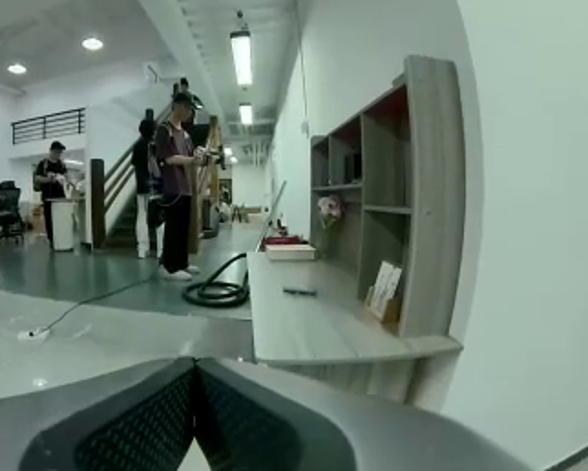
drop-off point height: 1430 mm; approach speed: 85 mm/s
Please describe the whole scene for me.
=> A large white-walled indoor space has a greenish floor, a staircase and long ceiling lights, with a few people standing on the left. On the right is a pale desk with a grey shelf unit holding pink flowers and some white cards, while a coiled black hose lies on the floor beside the desk. Dark gripper parts fill the bottom of the view.
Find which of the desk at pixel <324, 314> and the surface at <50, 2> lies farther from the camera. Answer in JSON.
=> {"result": "surface at <50, 2>"}
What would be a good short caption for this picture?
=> Desk with shelves in a busy workspace
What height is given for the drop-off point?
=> 1430 mm
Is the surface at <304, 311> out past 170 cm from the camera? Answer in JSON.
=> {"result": false}
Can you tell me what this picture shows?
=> It shows a light desk with a grey wood-look shelf unit against a white wall, with people standing in the large indoor space beyond it.
